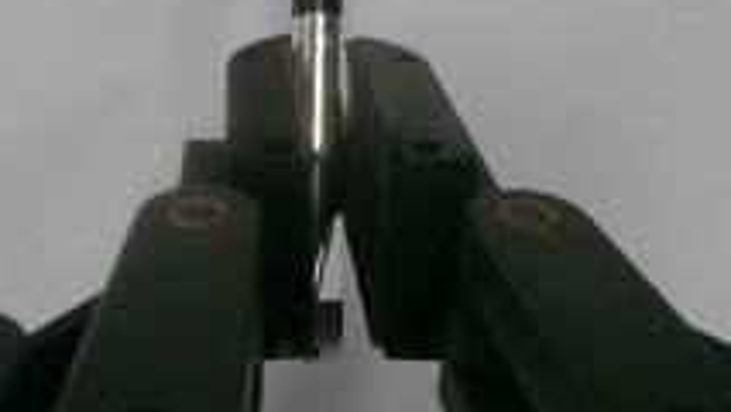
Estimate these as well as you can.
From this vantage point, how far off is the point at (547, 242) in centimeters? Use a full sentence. The distance from the camera to the point at (547, 242) comes out to 7.8 cm.
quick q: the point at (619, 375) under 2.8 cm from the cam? No.
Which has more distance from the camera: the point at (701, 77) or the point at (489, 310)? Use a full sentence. Out of the point at (489, 310) and the point at (701, 77), the one further from the camera is the point at (701, 77).
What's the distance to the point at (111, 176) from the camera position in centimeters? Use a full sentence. In this image, the depth of the point at (111, 176) is roughly 12.4 cm.
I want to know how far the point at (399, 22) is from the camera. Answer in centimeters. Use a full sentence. The image puts the point at (399, 22) at a depth of 13.3 cm.
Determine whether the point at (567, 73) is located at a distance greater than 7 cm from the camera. Yes.
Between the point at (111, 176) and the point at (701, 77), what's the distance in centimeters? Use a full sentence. The direct distance between the point at (111, 176) and the point at (701, 77) works out to 10.9 cm.
